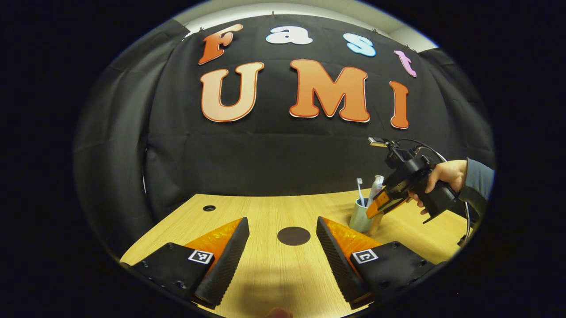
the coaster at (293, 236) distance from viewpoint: 37.3 cm
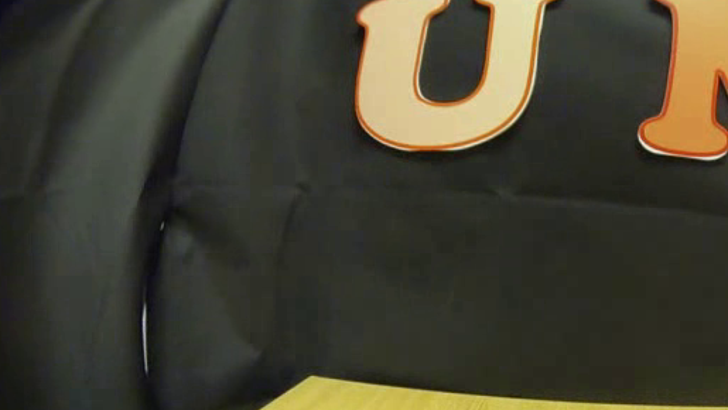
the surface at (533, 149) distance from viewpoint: 57.1 cm
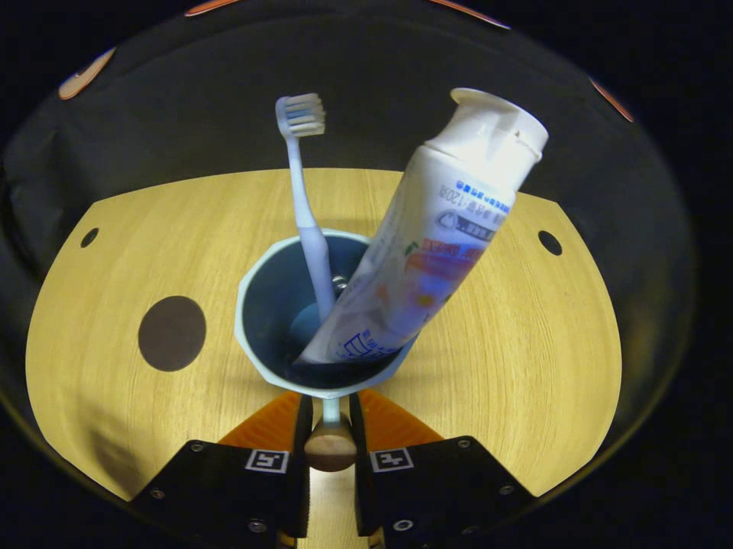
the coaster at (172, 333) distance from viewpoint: 18.3 cm
